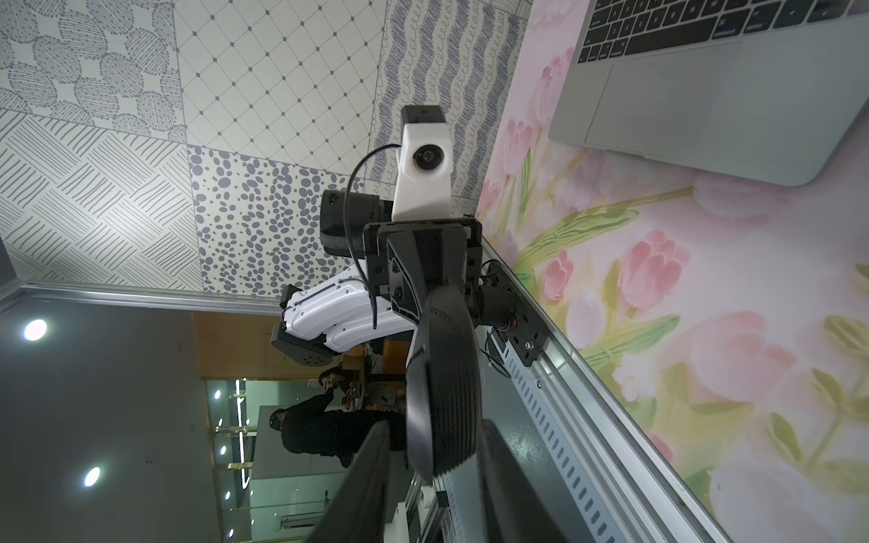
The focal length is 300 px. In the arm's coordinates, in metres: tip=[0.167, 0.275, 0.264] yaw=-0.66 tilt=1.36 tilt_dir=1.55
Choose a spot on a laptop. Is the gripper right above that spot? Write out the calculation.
Laptop: at (728, 87)
Where the gripper would land: (867, 433)
Error right in the picture ≈ 0.025 m, ignoring height (the point only appears left of the landing spot because of the viewpoint)
Error up in the picture ≈ 0.232 m
Picture right, in the arm's axes = (cos(yaw), sin(yaw)) = (cos(-0.66), sin(-0.66)) = (0.790, -0.613)
Picture up, in the arm's axes = (-sin(yaw), cos(yaw)) = (0.613, 0.790)
Move = error right × picture right + error up × picture up = 0.025 × (0.790, -0.613) + 0.232 × (0.613, 0.790) = (0.162, 0.168) m
Goal = tip + move = (0.167, 0.275) + (0.162, 0.168) = (0.329, 0.443) m
Length of the move = √(0.162² + 0.168²) = 0.233 m
Lined up (within 0.02 m)? 0.233 ≥ 0.02, so no
